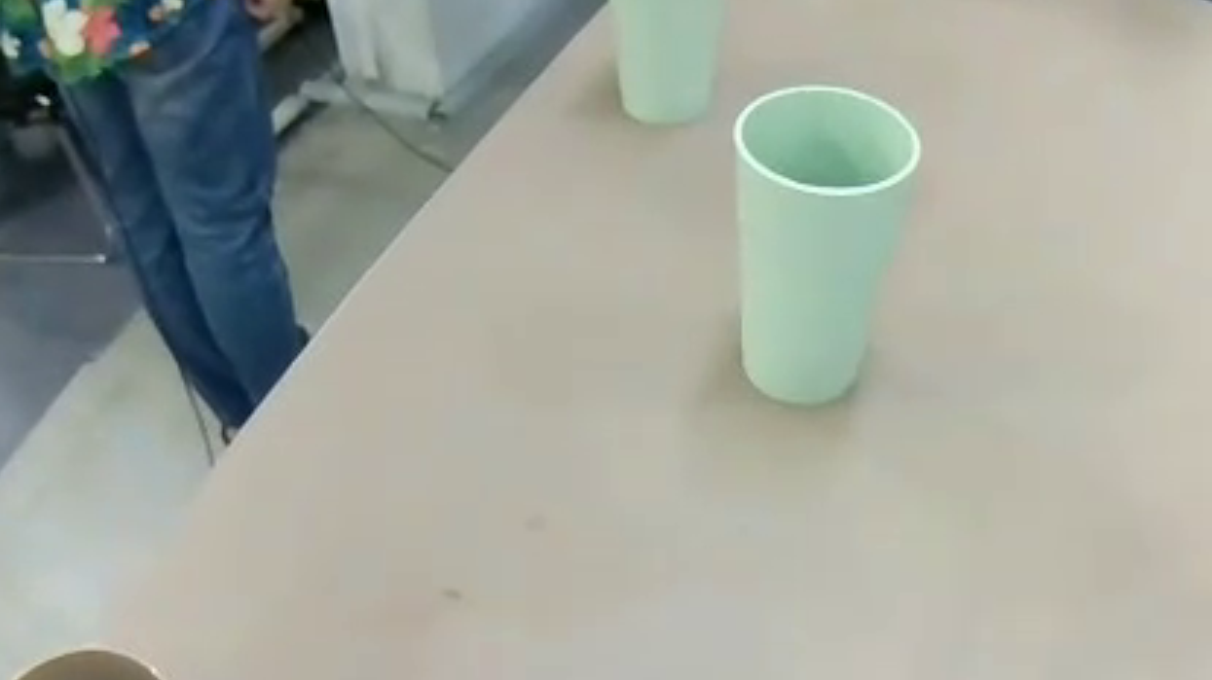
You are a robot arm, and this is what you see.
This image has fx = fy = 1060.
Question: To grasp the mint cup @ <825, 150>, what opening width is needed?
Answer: 76 mm

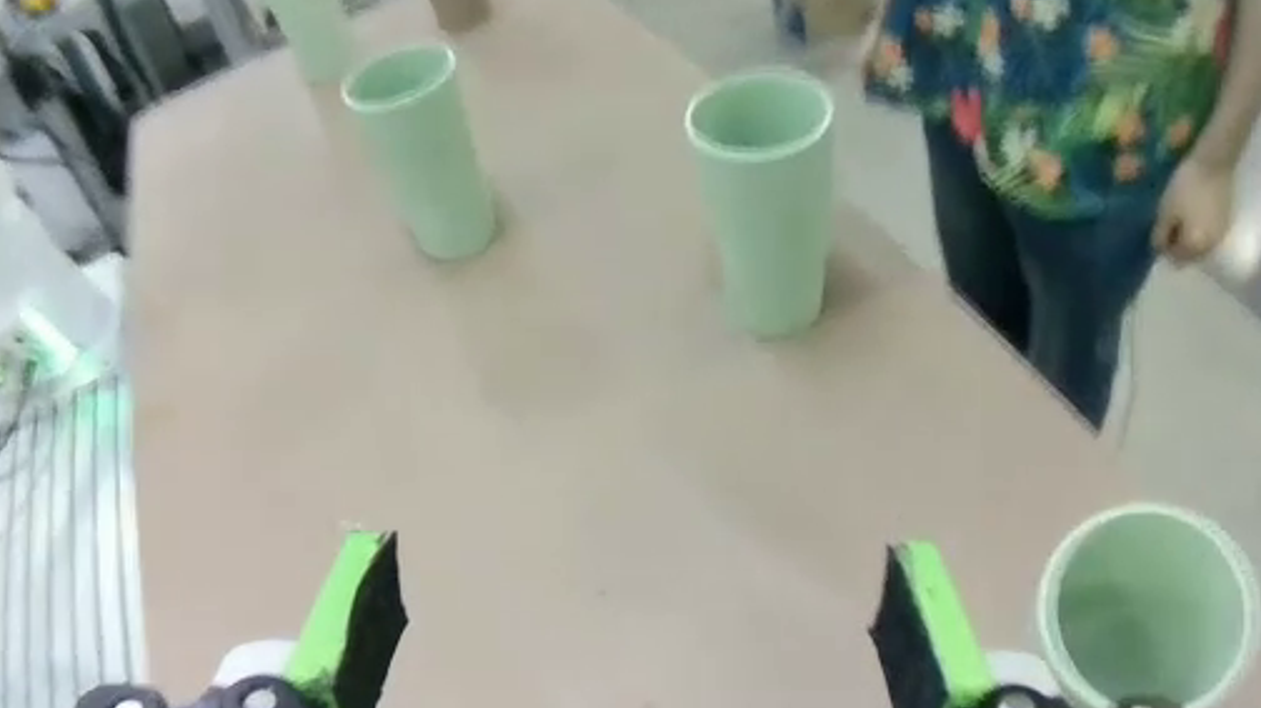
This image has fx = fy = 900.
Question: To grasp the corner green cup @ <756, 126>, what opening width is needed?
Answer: 79 mm

